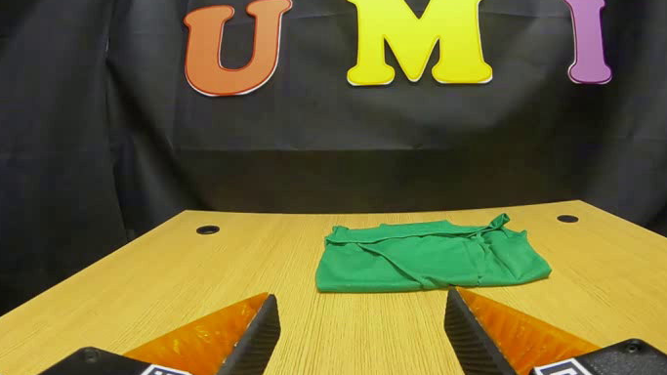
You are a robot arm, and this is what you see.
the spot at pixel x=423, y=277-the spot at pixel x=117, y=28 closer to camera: the spot at pixel x=423, y=277
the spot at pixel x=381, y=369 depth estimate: 28.3cm
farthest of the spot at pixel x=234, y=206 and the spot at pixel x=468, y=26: the spot at pixel x=234, y=206
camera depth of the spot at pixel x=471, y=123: 63.5cm
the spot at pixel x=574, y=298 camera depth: 32.0cm
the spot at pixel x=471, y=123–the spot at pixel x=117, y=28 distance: 100.7cm
